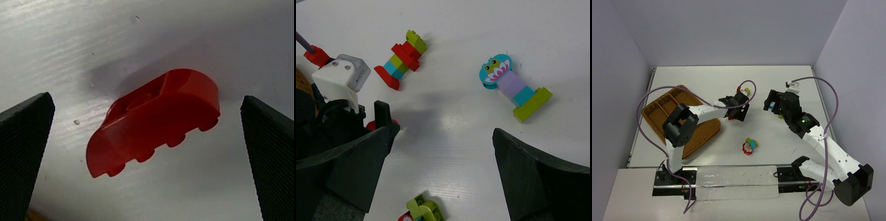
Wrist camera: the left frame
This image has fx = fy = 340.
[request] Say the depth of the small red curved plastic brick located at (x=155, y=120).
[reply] 140 mm
